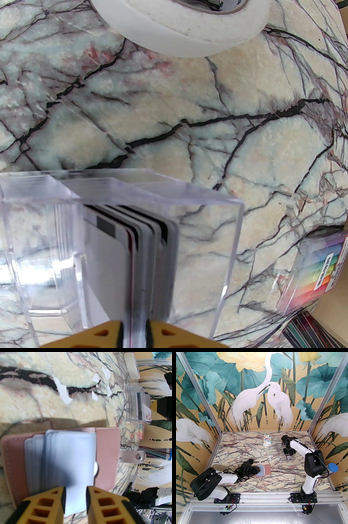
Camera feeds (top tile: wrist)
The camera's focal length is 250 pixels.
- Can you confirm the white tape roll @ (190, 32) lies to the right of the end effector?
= yes
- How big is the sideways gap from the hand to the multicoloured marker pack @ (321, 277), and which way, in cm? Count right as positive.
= +23
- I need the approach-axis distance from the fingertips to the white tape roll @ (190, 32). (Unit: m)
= 0.07
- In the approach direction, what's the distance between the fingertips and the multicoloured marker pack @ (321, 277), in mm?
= 88
